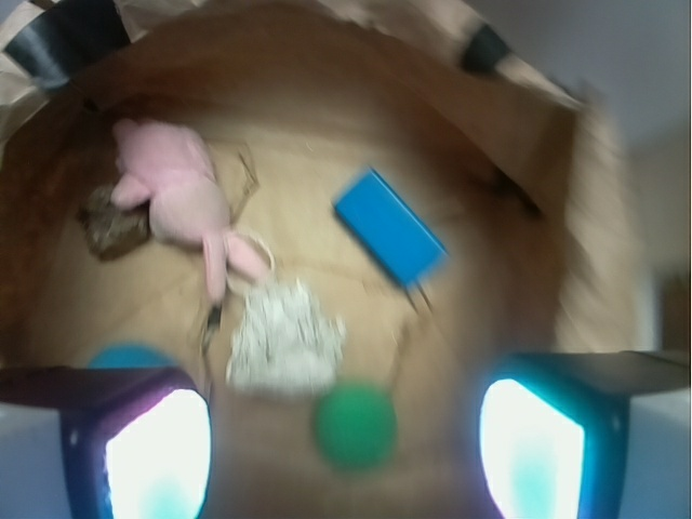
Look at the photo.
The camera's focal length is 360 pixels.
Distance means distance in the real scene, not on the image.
Prompt: Measure the spot at x=470, y=305 to the spot at x=491, y=301, straight line. Reply in plain English.
Response: The estimated distance from the spot at x=491, y=301 to the spot at x=470, y=305 is 0.013 meters.

Prompt: I want to know how far the spot at x=491, y=301 is from the camera. Reply in plain English.
Response: Seen from the camera, the spot at x=491, y=301 lies at a depth of 0.208 meters.

Prompt: Is the spot at x=361, y=456 set back farther from the camera than the spot at x=470, y=305? True or false?
Response: false

Prompt: What's the length of the vector from the spot at x=45, y=190 to the spot at x=103, y=38? Reply in plain English.
Response: The vector from the spot at x=45, y=190 to the spot at x=103, y=38 has a length of 0.101 meters.

Prompt: Depth check: which is nearer the camera, the spot at x=309, y=164 or the spot at x=103, y=38? Reply in plain English.
Response: In the depth comparison of the spot at x=309, y=164 and the spot at x=103, y=38, the closer one is the spot at x=103, y=38.

Prompt: What distance is the spot at x=45, y=190 from the camera at? Reply in plain English.
Response: Looking through the camera, the spot at x=45, y=190 is about 0.172 meters away.

